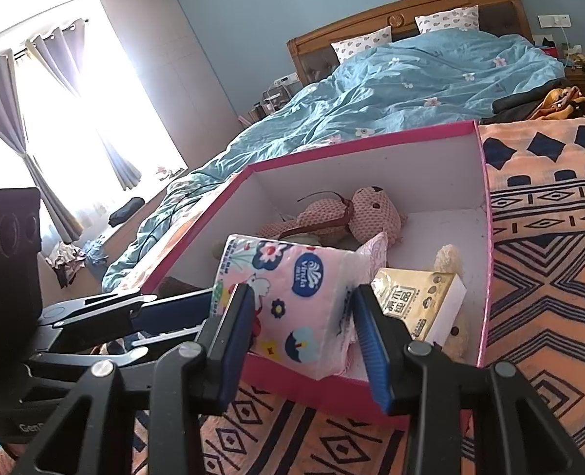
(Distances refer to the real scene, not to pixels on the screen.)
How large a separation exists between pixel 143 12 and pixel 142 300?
3048mm

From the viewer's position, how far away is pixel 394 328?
8.9 centimetres

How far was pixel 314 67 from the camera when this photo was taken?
2.054 meters

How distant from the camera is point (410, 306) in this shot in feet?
0.592

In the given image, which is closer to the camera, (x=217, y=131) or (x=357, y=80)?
(x=357, y=80)

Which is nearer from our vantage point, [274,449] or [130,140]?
[274,449]

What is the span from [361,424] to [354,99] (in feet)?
3.851

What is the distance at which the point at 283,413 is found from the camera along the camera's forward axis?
224 mm

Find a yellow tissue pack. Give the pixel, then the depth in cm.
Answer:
[416,301], 17.9 cm

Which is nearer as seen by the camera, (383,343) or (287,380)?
(383,343)

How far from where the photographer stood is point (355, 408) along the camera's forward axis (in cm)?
15.5

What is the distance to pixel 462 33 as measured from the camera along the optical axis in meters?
1.124

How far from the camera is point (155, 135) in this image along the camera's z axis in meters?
2.389

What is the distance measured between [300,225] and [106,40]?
2866 mm

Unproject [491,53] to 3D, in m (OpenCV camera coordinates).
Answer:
(0.992, -0.900, 1.030)

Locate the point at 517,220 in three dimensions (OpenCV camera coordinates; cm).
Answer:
(22.9, -1.3, 24.3)

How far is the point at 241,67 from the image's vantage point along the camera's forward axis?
2.478m

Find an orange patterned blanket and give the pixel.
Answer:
[581, 253]

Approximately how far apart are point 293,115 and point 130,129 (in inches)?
63.62
